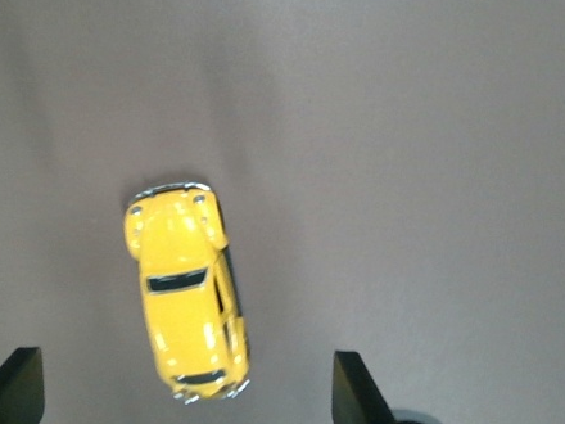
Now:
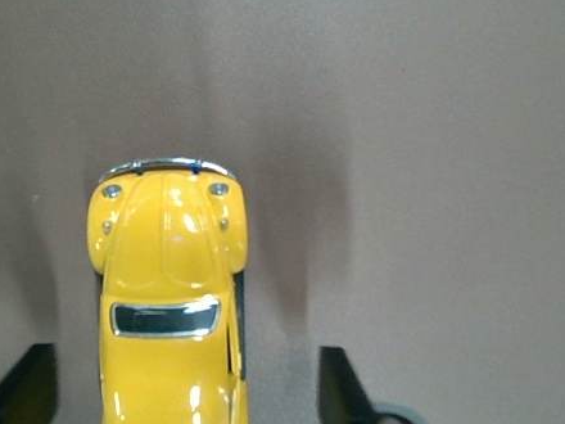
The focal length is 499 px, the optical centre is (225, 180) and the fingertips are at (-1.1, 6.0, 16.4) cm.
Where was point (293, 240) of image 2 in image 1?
[256, 223]
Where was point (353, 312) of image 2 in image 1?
[302, 263]
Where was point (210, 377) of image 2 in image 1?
[208, 311]
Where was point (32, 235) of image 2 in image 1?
[91, 242]
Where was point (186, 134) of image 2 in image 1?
[178, 166]
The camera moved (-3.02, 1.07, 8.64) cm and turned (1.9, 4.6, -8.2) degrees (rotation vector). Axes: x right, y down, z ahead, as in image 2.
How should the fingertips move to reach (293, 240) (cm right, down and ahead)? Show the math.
In image 1: (256, 223)
Lens distortion: small
With the camera's turn undone = (256, 223) rotated by (-1.9, -4.6, 8.2) degrees = (208, 241)
Disparity in x = 208 - 293 = -85 px
Pixels from centre = 208 - 225 = -17 px
Depth = (focal length · move right - pixels from centre · move ahead) / disparity = (499 · (-3.02) - (-17) · 8.64) / (-85) = (-1506.98 - (-146.88)) / (-85) = -1360.1 / (-85) = 16.0 cm
Right of the camera = (x - centre x) · depth / focal length = (293 - 225) · 16.0 / 499 = 2.2 cm
Down from the camera = (y - centre y) · depth / focal length = (240 - 180) · 16.0 / 499 = 1.9 cm
From the fingertips = (right, down, depth) - fingertips = (2.2, 1.9, 16.0) - (-1.1, 6.0, 16.4) = (3.3, -4.1, -0.4) cm
Would closing now pinch that exact spot? no
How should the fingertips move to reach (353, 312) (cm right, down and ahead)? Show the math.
In image 1: (302, 263)
Lens distortion: small
With the camera's turn undone = (302, 263) rotated by (-1.9, -4.6, 8.2) degrees = (248, 287)
Disparity in x = 248 - 353 = -105 px
Pixels from centre = 248 - 225 = 23 px
Depth = (focal length · move right - pixels from centre · move ahead) / disparity = (499 · (-3.02) - 23 · 8.64) / (-105) = (-1506.98 - 198.72) / (-105) = -1705.7 / (-105) = 16.2 cm
Right of the camera = (x - centre x) · depth / focal length = (353 - 225) · 16.2 / 499 = 4.2 cm
Down from the camera = (y - centre y) · depth / focal length = (312 - 180) · 16.2 / 499 = 4.3 cm
From the fingertips = (right, down, depth) - fingertips = (4.2, 4.3, 16.2) - (-1.1, 6.0, 16.4) = (5.3, -1.7, -0.2) cm
Would closing now pinch that exact spot? no
